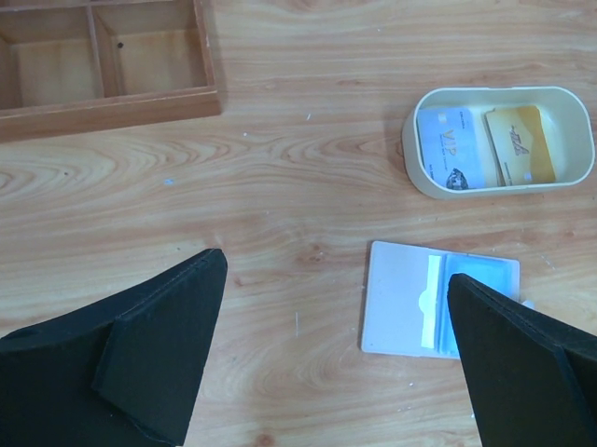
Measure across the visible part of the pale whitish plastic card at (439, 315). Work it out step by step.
Actual size: about 10.2 cm
Edges: (435, 356), (447, 251)
Apparent size = sqrt((447 - 435)^2 + (356 - 251)^2) = 106 px
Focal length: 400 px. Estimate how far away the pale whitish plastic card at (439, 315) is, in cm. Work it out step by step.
Depth = focal length * actual size / apparent size = 400 * 10.2 / 106 = 38.5 cm
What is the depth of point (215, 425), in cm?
34.8
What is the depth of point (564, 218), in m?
0.434
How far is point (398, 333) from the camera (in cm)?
38.0
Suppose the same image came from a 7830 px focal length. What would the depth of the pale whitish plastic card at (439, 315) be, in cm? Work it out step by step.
Depth = focal length * actual size / apparent size = 7830 * 10.2 / 106 = 753.5 cm
